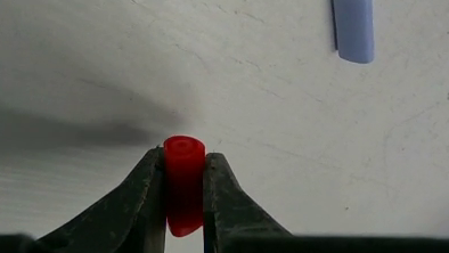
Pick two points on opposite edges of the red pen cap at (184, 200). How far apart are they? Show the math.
Actual size ≈ 3.2 cm
Edges: (184, 136), (184, 235)
Size in the image = 235 - 136 = 99 px
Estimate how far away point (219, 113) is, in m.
0.163
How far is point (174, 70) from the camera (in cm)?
14.1
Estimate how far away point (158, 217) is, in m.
0.115
